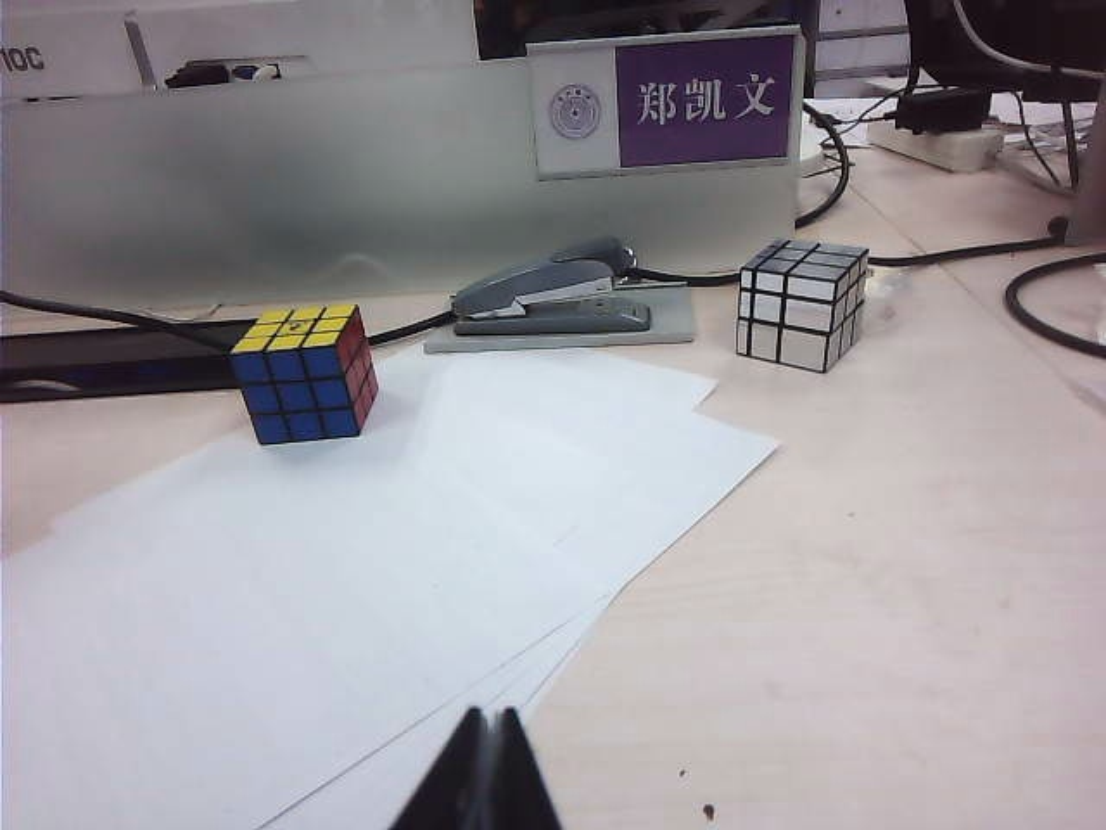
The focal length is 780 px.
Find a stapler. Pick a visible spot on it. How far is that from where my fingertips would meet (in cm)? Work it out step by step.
Where the fingertips would meet: pixel (489, 718), depth ~ 9.6 cm
Stapler: pixel (562, 293), depth ~ 52.3 cm
Forward = object depth - fingertip depth = 52.3 - 9.6 = 42.7 cm
Right of the fingertips ~ 0.9 cm
Down from the fingertips ~ -11.7 cm
Distance = sqrt(forward**2 + right**2 + down**2) = sqrt(42.7**2 + 0.9**2 + (-11.7)**2) = 44.3 cm
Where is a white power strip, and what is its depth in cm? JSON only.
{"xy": [970, 151], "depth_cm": 77.8}
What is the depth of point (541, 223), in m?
0.59
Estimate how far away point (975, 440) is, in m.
0.39
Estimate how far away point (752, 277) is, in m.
0.46
